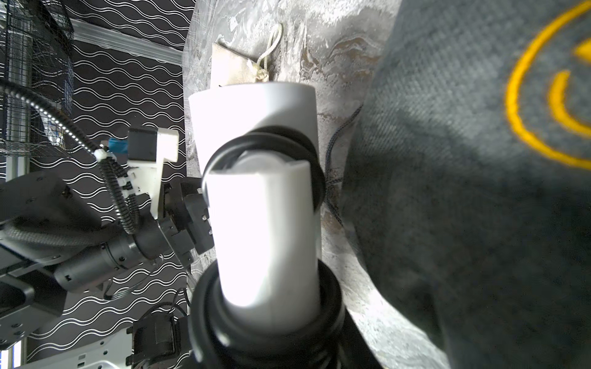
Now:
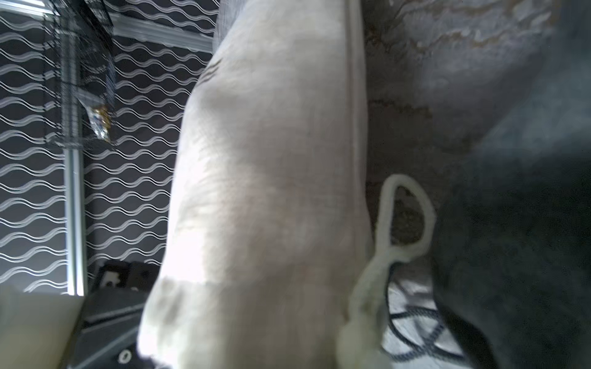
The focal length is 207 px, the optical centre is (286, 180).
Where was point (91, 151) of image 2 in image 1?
[41, 158]
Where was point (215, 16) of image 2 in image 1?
[186, 31]
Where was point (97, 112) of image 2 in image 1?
[52, 117]
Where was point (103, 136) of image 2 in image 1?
[58, 143]
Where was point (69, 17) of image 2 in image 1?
[23, 17]
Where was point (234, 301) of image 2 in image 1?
moved
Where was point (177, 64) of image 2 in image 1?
[143, 73]
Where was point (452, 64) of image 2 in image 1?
[360, 90]
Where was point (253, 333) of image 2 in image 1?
moved
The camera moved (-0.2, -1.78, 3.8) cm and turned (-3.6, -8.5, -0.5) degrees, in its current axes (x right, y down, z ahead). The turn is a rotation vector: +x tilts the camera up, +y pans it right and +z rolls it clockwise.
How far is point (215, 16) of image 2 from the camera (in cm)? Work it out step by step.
Match in image 1: (186, 31)
Lens distortion: small, but non-square pixels can throw off triangulation
Estimated depth ≈ 65.4 cm
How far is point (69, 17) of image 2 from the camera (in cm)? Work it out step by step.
Match in image 1: (23, 17)
Lens distortion: small, but non-square pixels can throw off triangulation
Estimated depth ≈ 54.7 cm
